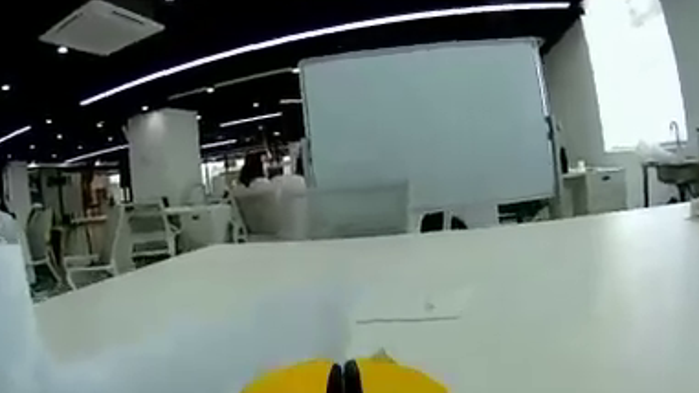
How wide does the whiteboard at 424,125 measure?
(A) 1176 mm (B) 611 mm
B
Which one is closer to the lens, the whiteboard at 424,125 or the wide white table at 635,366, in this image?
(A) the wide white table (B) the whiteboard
A
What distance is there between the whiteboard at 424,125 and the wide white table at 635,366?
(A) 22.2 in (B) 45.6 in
B
